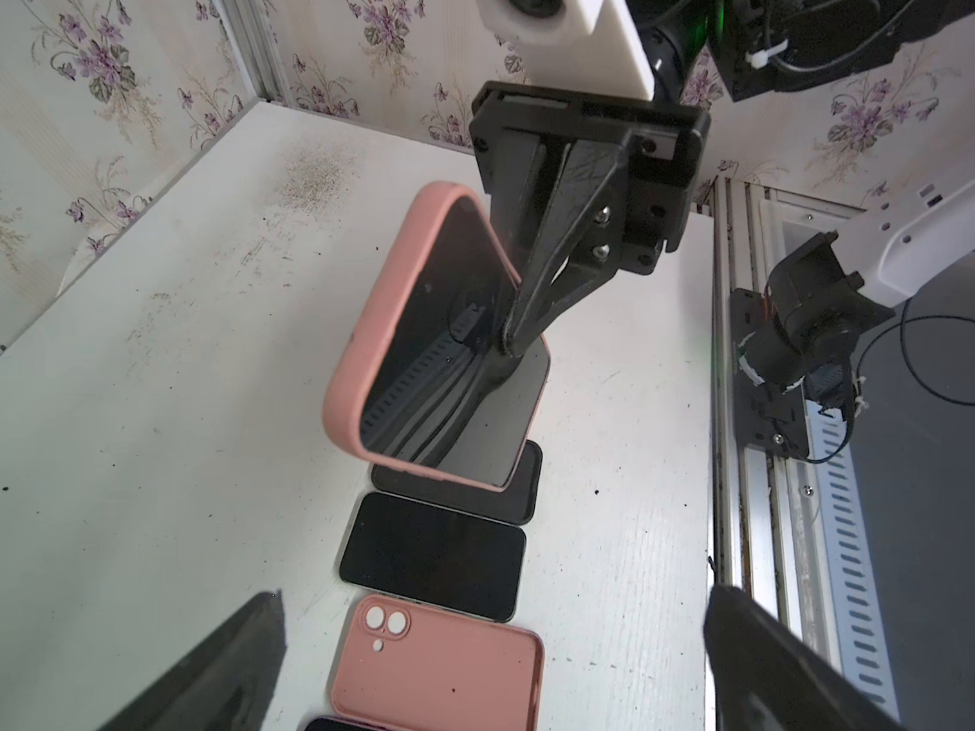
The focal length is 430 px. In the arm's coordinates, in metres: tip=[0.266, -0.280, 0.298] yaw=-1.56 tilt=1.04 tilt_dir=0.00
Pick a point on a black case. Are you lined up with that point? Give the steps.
Black case: at (506, 506)
Where the gripper would land if it went straight down: (483, 652)
Offset right in the image ≈ 0.019 m
Offset up in the image ≈ 0.106 m
Image right, in the arm's axes = (cos(yaw), sin(yaw)) = (cos(-1.56), sin(-1.56)) = (0.011, -1.000)
Image up, in the arm's axes = (-sin(yaw), cos(yaw)) = (1.000, 0.011)
Move = offset right · image right + offset up · image up = 0.019 · (0.011, -1.000) + 0.106 · (1.000, 0.011) = (0.106, -0.018) m
Goal = tip + move = (0.266, -0.280) + (0.106, -0.018) = (0.372, -0.298) m
Length of the move = √(0.106² + (-0.018)²) = 0.108 m
Lined up (within 0.02 m)? 0.108 ≥ 0.02, so no
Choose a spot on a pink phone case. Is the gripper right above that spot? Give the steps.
Pink phone case: at (450, 680)
Where the gripper would land if it went straight down: (483, 652)
Offset right in the image ≈ -0.024 m
Offset up in the image ≈ -0.016 m
Image right, in the arm's axes = (cos(yaw), sin(yaw)) = (cos(-1.56), sin(-1.56)) = (0.011, -1.000)
Image up, in the arm's axes = (-sin(yaw), cos(yaw)) = (1.000, 0.011)
Move = offset right · image right + offset up · image up = -0.024 · (0.011, -1.000) + (-0.016) · (1.000, 0.011) = (-0.016, 0.024) m
Goal = tip + move = (0.266, -0.280) + (-0.016, 0.024) = (0.250, -0.256) m
Length of the move = √((-0.016)² + 0.024²) = 0.029 m
Lined up (within 0.02 m)? 0.029 ≥ 0.02, so no
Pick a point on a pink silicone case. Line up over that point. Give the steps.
Pink silicone case: at (428, 211)
Where the gripper would land if it went straight down: (483, 652)
Offset right in the image ≈ -0.018 m
Offset up in the image ≈ 0.082 m
Image right, in the arm's axes = (cos(yaw), sin(yaw)) = (cos(-1.56), sin(-1.56)) = (0.011, -1.000)
Image up, in the arm's axes = (-sin(yaw), cos(yaw)) = (1.000, 0.011)
Move = offset right · image right + offset up · image up = -0.018 · (0.011, -1.000) + 0.082 · (1.000, 0.011) = (0.082, 0.019) m
Goal = tip + move = (0.266, -0.280) + (0.082, 0.019) = (0.348, -0.261) m
Length of the move = √(0.082² + 0.019²) = 0.084 m
Lined up to begin with (within 0.02 m)? 0.084 ≥ 0.02, so no
